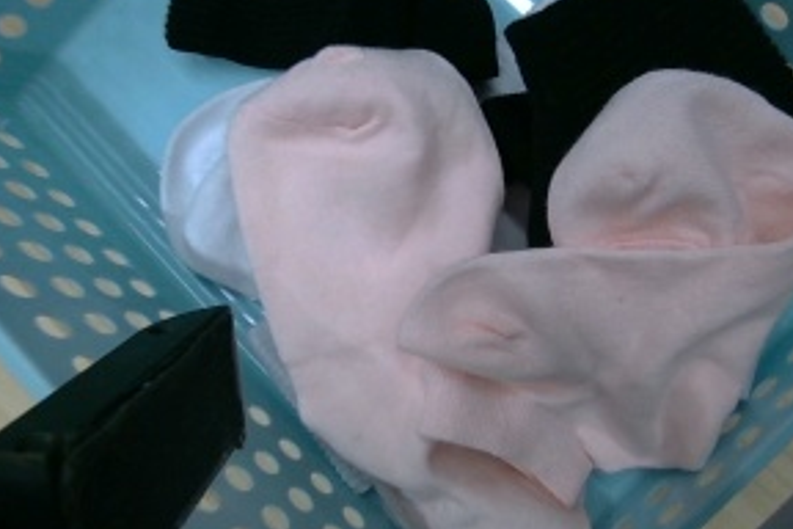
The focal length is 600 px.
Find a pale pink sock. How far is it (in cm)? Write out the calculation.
Pixel: (607, 329)
Endpoints: (515, 455), (736, 87)
Apparent span = √((736 − 515)² + (455 − 87)²) = 429 px
Actual span ≈ 11.4 cm
Depth = focal length × actual span / apparent span = 600 × 11.4 / 429 = 15.9 cm
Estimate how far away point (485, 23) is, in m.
0.188
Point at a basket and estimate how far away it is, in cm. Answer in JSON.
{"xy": [48, 92], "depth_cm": 23.0}
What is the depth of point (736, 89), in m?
0.139
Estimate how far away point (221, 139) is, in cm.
21.0
